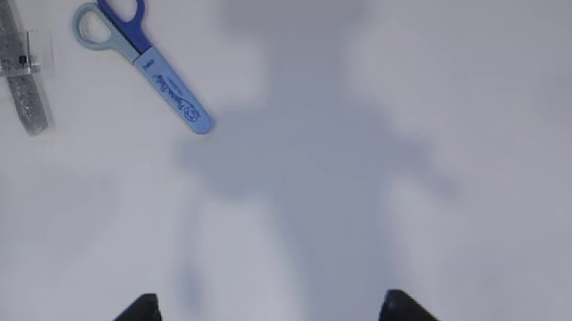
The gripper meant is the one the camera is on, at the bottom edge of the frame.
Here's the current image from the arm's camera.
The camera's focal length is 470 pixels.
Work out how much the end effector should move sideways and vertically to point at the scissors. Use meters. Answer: Just 0.092m to the left and 0.044m up.
